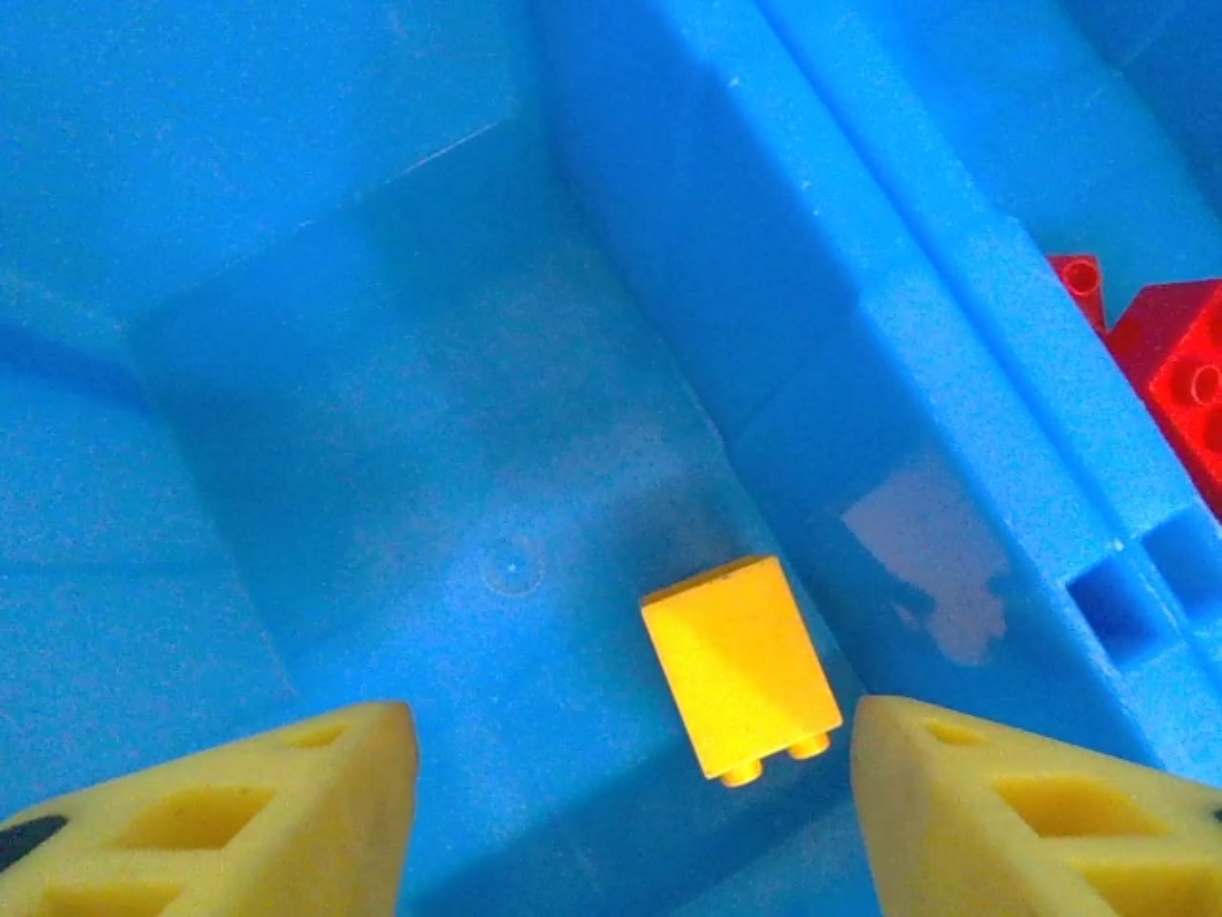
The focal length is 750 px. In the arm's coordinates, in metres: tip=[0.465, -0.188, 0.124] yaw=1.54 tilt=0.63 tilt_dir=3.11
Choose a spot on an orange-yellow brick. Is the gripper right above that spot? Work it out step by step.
Orange-yellow brick: at (741, 663)
Spot straight below the gripper: (633, 670)
Gap right in the picture ≈ 0.024 m
Gap up in the picture ≈ 0.005 m
Picture right, in the arm's axes = (cos(yaw), sin(yaw)) = (cos(1.54), sin(1.54)) = (0.031, 1.000)
Picture up, in the arm's axes = (-sin(yaw), cos(yaw)) = (-1.000, 0.031)
Move = gap right × picture right + gap up × picture up = 0.024 × (0.031, 1.000) + 0.005 × (-1.000, 0.031) = (-0.004, 0.024) m
Target = tip + move = (0.465, -0.188) + (-0.004, 0.024) = (0.461, -0.164) m
Length of the move = √((-0.004)² + 0.024²) = 0.024 m
Lined up (within 0.02 m)? 0.024 ≥ 0.02, so no
